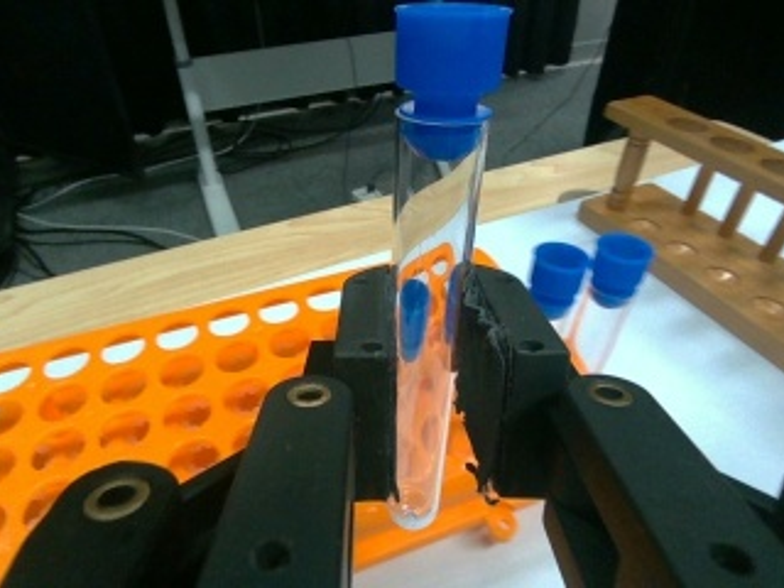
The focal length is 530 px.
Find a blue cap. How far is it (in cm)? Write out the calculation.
Pixel: (623, 256)
Edges: (613, 306), (629, 234)
Size in the image = √((629 − 613)² + (306 − 234)²) = 74 px
Physical size ≈ 2.2 cm
Distance from the camera = focal length × physical size / size in the image = 530 × 2.2 / 74 = 15.8 cm
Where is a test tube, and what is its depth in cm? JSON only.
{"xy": [452, 35], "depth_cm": 6.2}
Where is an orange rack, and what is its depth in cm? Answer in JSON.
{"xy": [140, 390], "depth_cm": 21.6}
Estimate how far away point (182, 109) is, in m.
1.971
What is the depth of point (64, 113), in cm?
148.8
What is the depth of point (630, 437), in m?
0.062
